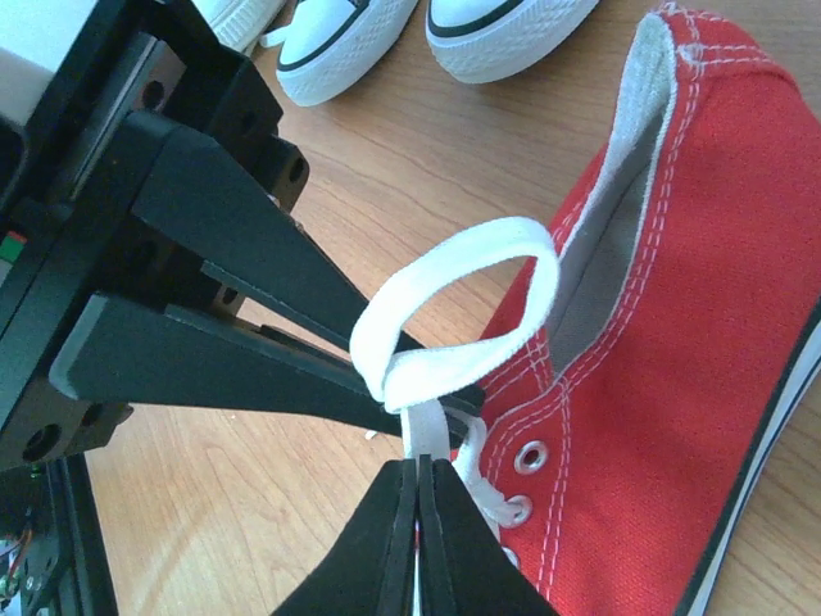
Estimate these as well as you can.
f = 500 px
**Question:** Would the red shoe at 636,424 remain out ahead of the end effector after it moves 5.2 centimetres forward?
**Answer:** nope

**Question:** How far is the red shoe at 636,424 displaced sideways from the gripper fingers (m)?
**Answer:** 0.053 metres right or so.

